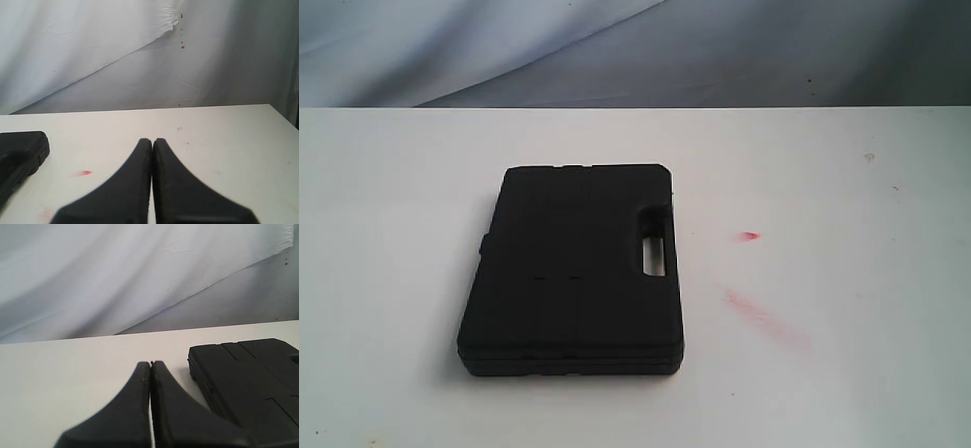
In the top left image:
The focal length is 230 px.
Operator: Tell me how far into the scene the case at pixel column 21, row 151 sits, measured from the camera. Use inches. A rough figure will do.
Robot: 17
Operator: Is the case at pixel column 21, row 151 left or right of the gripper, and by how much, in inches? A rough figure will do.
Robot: left 10
